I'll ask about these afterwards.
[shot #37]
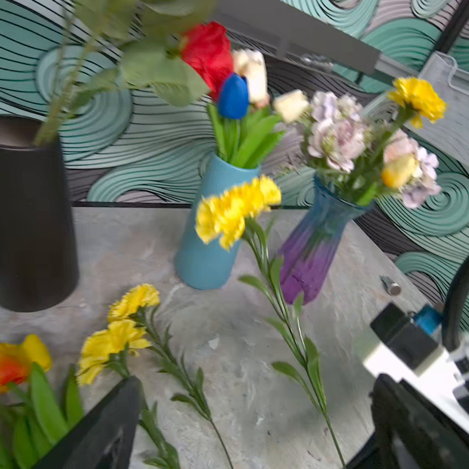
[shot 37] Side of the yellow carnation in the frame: right.
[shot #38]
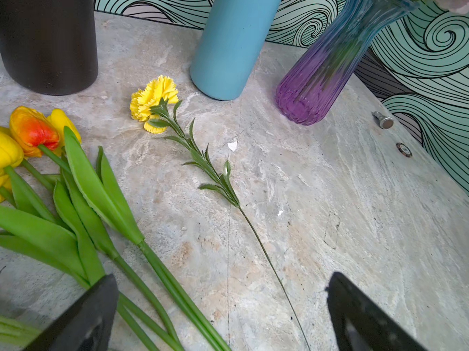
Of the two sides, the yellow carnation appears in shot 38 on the left.
